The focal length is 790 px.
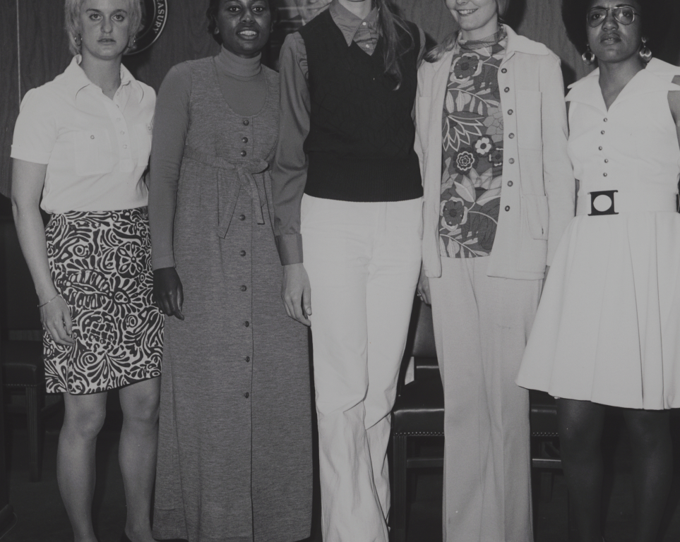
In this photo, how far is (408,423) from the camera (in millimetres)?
2537

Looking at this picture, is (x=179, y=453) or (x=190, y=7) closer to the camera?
(x=179, y=453)

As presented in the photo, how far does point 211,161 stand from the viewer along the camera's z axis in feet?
7.15

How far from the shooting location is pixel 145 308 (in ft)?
7.54

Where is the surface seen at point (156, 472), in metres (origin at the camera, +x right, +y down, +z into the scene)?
(-0.55, 0.60, 2.38)

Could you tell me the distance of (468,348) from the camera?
2207 mm

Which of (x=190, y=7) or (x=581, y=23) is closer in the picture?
(x=581, y=23)

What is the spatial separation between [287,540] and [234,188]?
1.04 meters

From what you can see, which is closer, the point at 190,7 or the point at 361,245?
the point at 361,245

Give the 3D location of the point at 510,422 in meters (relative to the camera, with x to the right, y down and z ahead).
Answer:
(0.47, 0.42, 2.19)

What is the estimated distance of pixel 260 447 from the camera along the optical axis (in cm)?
227

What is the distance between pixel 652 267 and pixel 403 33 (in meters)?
0.91

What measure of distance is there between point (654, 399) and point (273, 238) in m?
1.10

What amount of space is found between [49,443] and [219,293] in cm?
216

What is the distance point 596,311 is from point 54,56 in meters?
3.11

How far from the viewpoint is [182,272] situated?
2195 millimetres

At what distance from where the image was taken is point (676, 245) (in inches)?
80.3

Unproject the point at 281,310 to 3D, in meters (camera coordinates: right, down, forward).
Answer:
(-0.17, 0.11, 2.24)

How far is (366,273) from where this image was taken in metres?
2.15

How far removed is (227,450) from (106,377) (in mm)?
393

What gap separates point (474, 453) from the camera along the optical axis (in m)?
2.24
